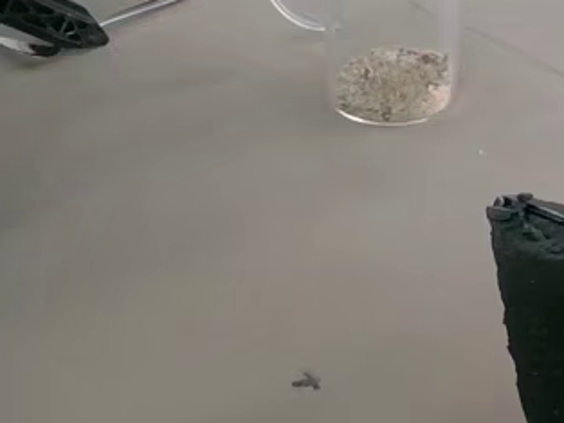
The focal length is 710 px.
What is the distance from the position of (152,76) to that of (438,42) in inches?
6.25

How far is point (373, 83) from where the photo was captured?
329 mm

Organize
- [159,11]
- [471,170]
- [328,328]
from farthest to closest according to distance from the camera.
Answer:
[159,11]
[471,170]
[328,328]

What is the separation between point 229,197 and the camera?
1.011 ft

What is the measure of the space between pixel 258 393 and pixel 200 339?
0.097ft

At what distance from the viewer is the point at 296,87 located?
37.4 centimetres

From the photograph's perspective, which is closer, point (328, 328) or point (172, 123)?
point (328, 328)

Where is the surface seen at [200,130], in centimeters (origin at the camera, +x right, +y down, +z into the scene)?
(-4.0, -4.0, 34.8)

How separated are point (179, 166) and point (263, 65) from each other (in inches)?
3.90

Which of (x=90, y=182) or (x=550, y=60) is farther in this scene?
(x=550, y=60)

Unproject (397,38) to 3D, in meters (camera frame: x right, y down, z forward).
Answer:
(0.049, -0.075, 0.314)

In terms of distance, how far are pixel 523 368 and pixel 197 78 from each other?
0.32 m

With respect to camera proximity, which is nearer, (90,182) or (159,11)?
(90,182)

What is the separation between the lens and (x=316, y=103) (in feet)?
1.19

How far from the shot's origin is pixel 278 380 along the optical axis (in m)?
0.23

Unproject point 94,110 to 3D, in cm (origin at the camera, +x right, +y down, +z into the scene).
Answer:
(-10.0, -5.4, 36.8)

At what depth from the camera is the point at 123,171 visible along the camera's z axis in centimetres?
32.4

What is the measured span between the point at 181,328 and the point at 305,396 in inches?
1.96

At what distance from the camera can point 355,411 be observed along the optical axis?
22.1 centimetres

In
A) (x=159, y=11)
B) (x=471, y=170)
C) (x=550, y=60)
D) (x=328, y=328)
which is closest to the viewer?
(x=328, y=328)

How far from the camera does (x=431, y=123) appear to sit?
1.132 ft

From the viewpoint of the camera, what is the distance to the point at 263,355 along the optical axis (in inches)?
9.36

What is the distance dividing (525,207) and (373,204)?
0.671 ft
